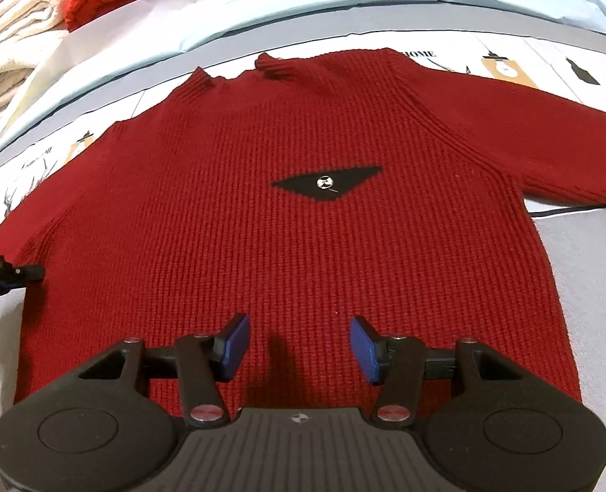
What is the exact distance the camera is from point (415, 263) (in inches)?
7.98

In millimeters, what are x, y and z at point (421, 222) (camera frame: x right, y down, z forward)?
(85, -17, 216)

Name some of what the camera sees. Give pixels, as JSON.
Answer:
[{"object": "printed white-and-grey bedsheet", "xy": [591, 268]}]

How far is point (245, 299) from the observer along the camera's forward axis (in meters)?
0.214

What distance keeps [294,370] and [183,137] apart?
10.25 inches

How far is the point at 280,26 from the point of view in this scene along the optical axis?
42.6 cm

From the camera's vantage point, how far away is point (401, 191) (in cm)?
23.2

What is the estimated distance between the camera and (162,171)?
29.1 centimetres

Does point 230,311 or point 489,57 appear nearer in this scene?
point 230,311

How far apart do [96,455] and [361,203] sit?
222mm

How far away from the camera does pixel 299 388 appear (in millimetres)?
182

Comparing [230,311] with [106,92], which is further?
[106,92]

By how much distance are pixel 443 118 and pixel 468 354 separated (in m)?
0.240

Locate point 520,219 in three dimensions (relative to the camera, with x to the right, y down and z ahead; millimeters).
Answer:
(161, -20, 194)

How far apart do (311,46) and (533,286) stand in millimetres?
390

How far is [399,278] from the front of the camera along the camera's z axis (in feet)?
0.657

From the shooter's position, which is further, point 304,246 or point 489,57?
point 489,57

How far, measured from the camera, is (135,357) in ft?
0.251
